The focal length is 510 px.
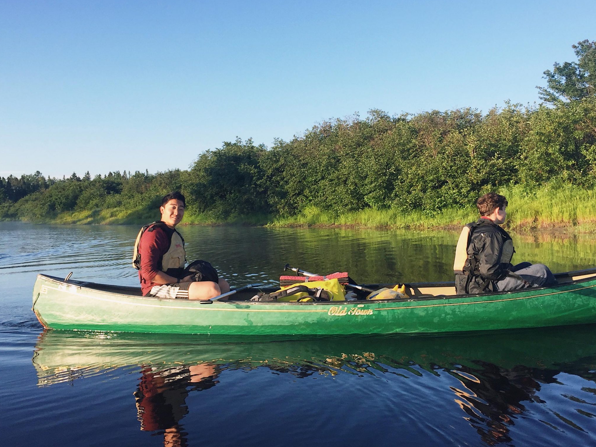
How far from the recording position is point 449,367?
17.1 feet

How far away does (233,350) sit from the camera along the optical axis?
620 cm

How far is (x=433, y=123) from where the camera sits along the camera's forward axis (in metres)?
32.2

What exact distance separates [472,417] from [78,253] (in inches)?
651

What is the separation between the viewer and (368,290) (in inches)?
294

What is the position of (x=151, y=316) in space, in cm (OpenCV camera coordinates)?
(-193, 122, 672)

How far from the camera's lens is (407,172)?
24883 mm

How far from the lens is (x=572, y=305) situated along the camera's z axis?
20.7ft

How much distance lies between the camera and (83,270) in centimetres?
1331

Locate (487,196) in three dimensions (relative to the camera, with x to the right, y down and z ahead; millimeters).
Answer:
(2243, -325, 5969)

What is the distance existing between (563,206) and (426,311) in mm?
13329

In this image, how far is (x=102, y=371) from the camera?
18.4ft

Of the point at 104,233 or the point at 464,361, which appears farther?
the point at 104,233

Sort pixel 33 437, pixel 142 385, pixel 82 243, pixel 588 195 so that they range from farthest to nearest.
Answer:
pixel 82 243, pixel 588 195, pixel 142 385, pixel 33 437

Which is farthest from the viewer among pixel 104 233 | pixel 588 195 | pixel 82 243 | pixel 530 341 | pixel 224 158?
pixel 224 158

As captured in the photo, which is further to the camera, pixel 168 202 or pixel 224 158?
pixel 224 158

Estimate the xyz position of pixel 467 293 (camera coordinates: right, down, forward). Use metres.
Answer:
(2.07, 0.86, 6.23)

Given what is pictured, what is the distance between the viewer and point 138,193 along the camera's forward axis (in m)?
48.0

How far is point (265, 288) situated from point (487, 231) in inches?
145

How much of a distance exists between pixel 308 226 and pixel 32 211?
4203cm

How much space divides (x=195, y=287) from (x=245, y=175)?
99.0 ft

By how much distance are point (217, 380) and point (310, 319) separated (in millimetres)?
1563

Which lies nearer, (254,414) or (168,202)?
(254,414)
